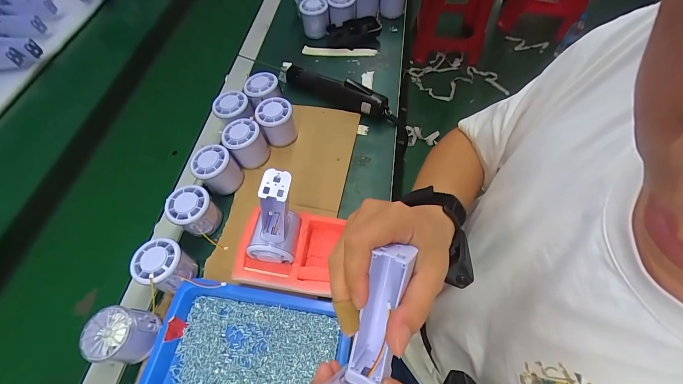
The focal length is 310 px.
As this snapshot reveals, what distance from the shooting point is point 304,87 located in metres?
0.548

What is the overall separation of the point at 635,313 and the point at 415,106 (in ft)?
4.562

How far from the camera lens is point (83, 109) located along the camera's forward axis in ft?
2.293

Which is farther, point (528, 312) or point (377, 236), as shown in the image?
point (528, 312)

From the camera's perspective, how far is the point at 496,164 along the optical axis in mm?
356

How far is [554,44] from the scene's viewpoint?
1.778 m

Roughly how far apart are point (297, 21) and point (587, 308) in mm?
650

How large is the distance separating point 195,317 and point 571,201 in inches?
16.24

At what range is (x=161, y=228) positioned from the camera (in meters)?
0.458

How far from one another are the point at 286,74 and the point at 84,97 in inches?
20.22

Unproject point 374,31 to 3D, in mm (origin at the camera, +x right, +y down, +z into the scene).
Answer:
(65, -314, 598)

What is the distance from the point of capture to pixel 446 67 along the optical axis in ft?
5.544

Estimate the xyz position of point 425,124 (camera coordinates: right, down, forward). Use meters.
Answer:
(0.403, -0.325, 1.460)

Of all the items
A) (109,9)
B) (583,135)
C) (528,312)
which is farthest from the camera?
(109,9)

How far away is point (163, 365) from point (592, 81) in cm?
51.7

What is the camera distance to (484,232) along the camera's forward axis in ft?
1.102

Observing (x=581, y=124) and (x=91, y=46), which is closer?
(x=581, y=124)

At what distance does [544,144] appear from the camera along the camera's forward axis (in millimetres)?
278

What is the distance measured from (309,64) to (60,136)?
57.9cm

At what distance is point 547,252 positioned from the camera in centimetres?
24.9

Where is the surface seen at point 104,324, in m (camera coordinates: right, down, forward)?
(-0.259, 0.145, 0.335)

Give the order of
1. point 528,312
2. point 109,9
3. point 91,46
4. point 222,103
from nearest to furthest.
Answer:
point 528,312, point 222,103, point 109,9, point 91,46

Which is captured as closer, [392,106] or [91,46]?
[392,106]
